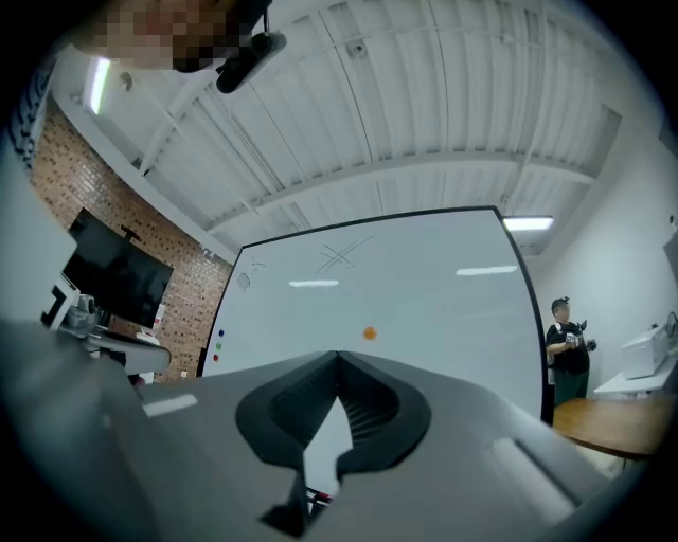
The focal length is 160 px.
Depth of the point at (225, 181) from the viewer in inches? 63.4 inches
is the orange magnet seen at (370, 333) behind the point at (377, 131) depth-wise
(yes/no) No
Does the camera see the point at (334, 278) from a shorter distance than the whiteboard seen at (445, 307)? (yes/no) No
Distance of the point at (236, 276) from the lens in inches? 29.0 inches
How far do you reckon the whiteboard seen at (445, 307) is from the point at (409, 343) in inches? 5.1 inches
